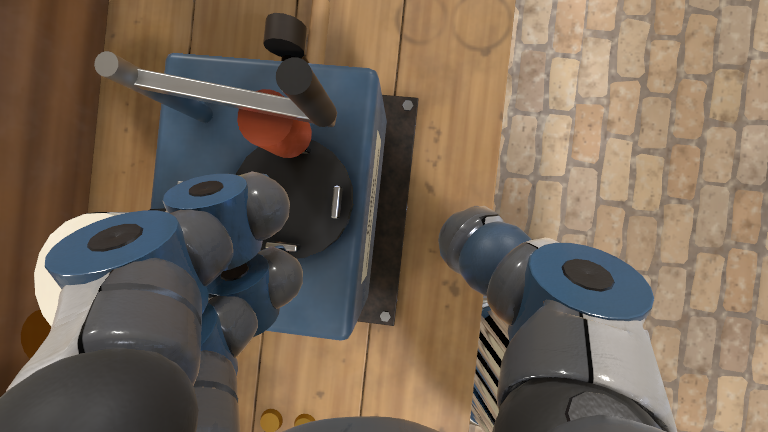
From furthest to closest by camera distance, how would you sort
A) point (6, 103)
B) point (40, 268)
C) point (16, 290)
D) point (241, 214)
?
point (16, 290) > point (6, 103) > point (40, 268) > point (241, 214)

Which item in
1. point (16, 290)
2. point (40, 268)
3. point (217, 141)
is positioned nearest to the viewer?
point (40, 268)

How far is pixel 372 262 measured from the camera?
0.443 m

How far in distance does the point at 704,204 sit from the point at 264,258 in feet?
5.702

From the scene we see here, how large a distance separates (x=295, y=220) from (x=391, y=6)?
0.355m

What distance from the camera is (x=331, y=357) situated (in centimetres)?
45.5

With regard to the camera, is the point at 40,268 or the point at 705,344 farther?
the point at 705,344

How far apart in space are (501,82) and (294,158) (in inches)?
12.54

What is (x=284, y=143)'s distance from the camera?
227 millimetres

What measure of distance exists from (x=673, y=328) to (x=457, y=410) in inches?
52.78

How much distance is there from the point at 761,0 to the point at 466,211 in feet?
6.636

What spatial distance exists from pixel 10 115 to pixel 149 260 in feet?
1.695

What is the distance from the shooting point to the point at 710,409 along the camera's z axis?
1.255 m

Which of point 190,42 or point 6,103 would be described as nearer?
point 6,103

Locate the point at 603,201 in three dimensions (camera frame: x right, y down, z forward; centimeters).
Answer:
(88.5, -5.8, 128.0)

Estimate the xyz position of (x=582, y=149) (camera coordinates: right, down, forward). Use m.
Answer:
(0.802, -0.269, 1.282)

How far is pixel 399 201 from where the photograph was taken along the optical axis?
0.441 metres

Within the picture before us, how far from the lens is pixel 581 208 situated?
4.211 ft

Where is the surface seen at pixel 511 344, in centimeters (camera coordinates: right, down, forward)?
(2.8, 2.8, 6.9)

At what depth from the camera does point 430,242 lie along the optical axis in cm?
44.6

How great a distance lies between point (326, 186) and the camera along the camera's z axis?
11.06 inches

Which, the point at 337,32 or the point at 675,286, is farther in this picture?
the point at 675,286

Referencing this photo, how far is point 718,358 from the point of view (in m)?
1.253
